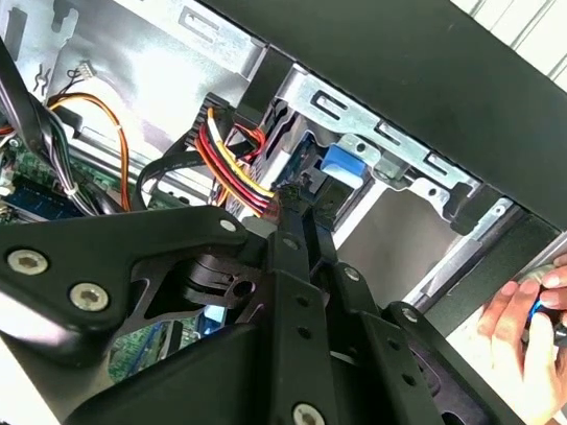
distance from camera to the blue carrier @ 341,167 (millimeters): 155
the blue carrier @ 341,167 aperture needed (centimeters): 1
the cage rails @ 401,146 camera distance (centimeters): 14
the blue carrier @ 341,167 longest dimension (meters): 0.02
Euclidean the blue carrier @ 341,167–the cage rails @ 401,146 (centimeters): 2
